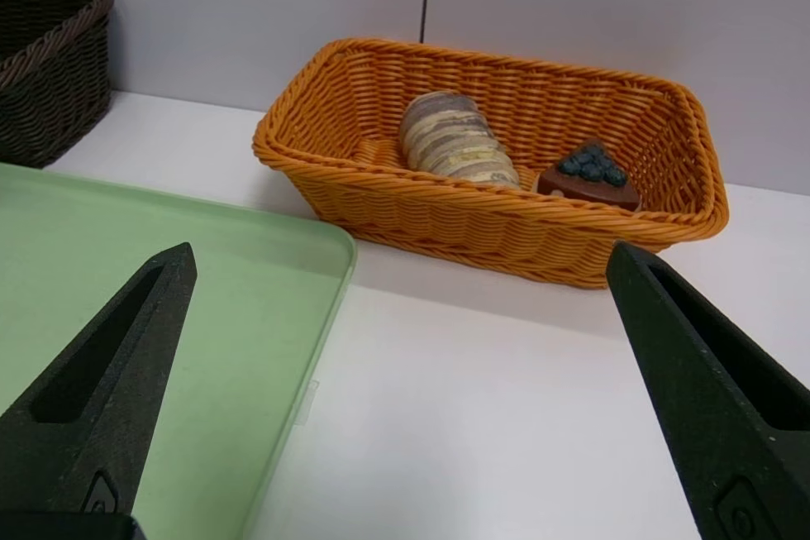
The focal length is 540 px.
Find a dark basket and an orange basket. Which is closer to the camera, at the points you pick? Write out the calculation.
Dark basket: at (12, 117), depth ≈ 43.3 cm
Orange basket: at (519, 232), depth ≈ 34.1 cm
Compare the depths: 34.1 < 43.3
Closer: orange basket
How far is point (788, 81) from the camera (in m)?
0.408
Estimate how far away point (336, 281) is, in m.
0.386
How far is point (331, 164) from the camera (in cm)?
33.6
